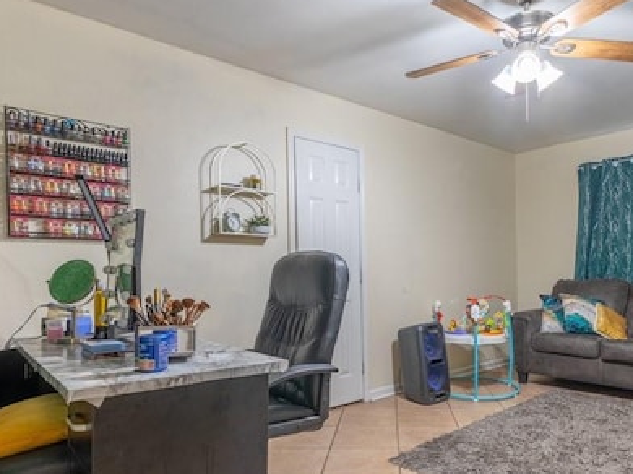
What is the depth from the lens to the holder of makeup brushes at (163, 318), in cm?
139.5
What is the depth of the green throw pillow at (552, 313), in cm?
421.9
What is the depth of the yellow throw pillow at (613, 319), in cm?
398.8
